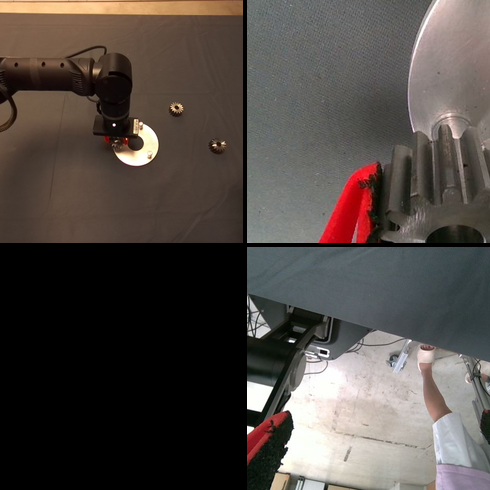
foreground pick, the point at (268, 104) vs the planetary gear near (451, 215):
planetary gear near (451, 215)
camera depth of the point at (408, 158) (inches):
3.5
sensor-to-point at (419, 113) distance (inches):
4.6
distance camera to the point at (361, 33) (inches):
4.3
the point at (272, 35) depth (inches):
4.5
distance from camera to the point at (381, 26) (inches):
4.2
